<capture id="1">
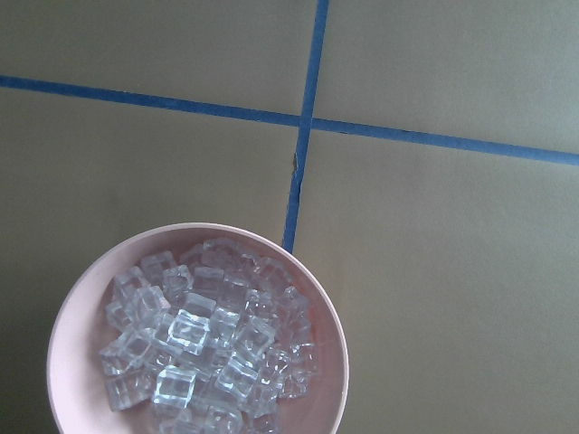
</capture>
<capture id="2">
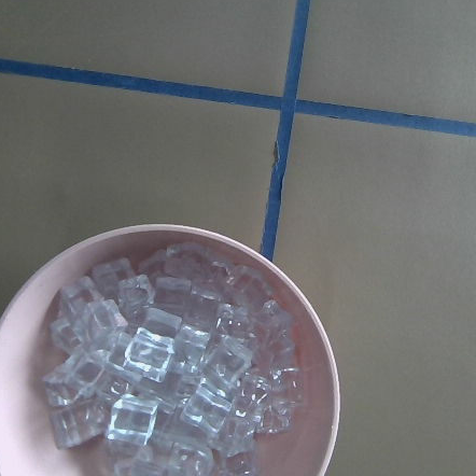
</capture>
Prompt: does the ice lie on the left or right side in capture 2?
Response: left

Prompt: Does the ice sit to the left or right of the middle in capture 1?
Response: left

